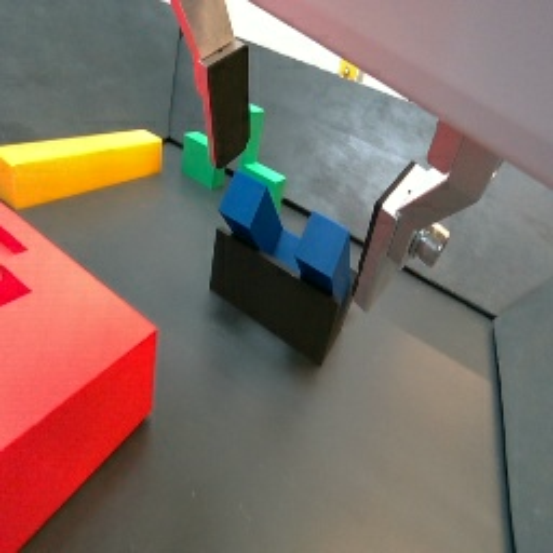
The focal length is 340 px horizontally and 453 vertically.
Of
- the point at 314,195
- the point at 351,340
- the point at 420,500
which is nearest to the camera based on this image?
the point at 420,500

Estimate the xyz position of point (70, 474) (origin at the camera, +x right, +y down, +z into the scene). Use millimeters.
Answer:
(-96, 70, 161)

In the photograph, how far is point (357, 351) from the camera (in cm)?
31.2

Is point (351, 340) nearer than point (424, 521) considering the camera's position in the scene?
No

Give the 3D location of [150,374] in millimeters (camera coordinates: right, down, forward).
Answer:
(-69, 42, 195)

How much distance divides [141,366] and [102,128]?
1.333 feet

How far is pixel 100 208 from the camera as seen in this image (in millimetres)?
380

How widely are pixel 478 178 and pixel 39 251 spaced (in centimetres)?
23.1

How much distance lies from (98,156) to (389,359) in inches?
14.38

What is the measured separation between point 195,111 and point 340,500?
1.787ft

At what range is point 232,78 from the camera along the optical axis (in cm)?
14.0

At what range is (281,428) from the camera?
23.1 cm

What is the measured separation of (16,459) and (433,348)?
34.3 centimetres

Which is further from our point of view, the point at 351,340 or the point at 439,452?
the point at 351,340

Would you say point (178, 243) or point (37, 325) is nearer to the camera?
point (37, 325)

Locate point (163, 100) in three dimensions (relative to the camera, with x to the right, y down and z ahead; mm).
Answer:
(-190, -238, 597)

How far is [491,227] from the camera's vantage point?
45.0 cm

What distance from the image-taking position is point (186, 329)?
27.7 centimetres

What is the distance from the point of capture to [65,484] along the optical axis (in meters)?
0.161

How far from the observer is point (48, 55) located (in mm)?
443

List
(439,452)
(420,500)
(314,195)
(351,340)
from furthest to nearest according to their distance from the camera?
(314,195) > (351,340) > (439,452) > (420,500)

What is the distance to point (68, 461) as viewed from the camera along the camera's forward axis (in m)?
0.157

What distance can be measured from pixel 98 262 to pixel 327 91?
41.8cm
